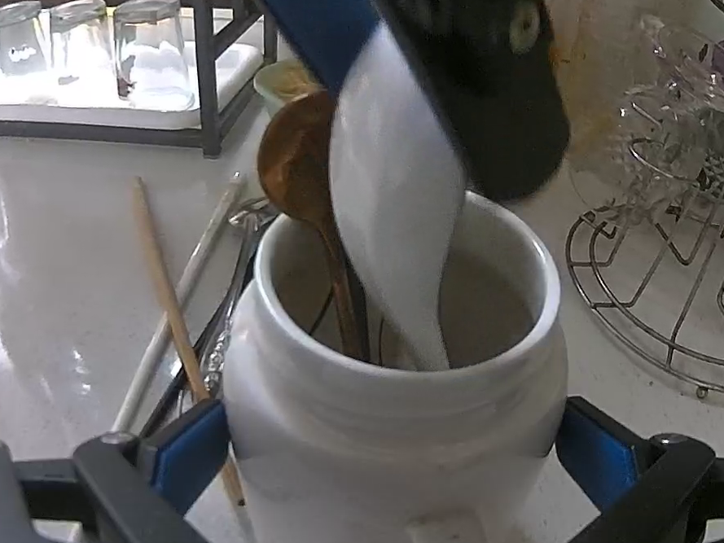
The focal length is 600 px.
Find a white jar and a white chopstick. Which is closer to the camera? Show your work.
White jar: at (368, 467), depth ≈ 9.9 cm
White chopstick: at (232, 192), depth ≈ 35.6 cm
Comparison: 9.9 < 35.6
Closer: white jar
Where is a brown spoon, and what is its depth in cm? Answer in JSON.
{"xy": [296, 141], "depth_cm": 11.8}
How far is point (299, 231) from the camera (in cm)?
12.7
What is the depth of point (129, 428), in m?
0.23
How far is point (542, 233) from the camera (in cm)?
35.7
